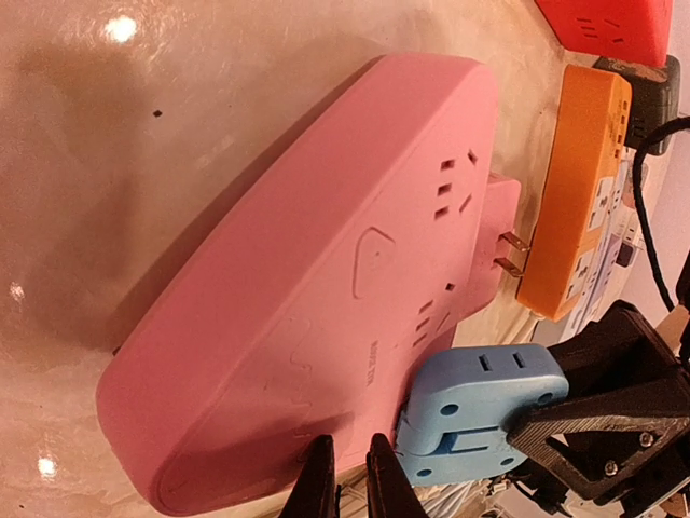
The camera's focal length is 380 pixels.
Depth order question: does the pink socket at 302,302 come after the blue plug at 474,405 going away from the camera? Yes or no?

no

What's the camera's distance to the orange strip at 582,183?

approximately 18.3 centimetres

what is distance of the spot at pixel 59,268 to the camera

approximately 7.4 centimetres

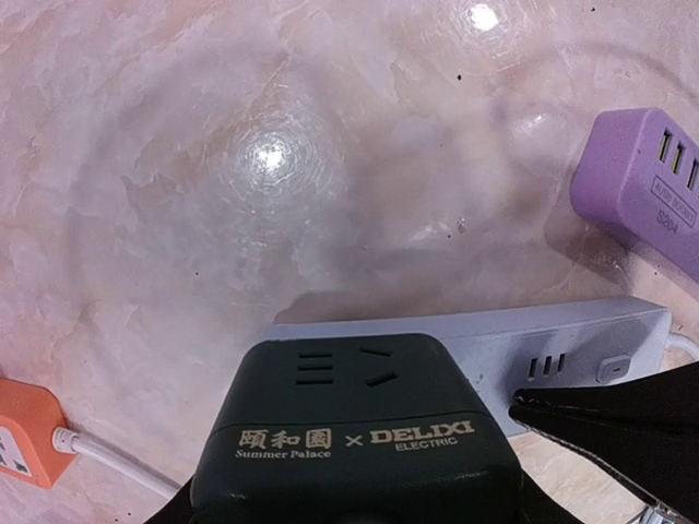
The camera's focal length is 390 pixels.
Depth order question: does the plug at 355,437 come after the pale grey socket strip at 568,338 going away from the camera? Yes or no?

no

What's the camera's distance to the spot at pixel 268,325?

approximately 14.7 centimetres

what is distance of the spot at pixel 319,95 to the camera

approximately 12.7 centimetres

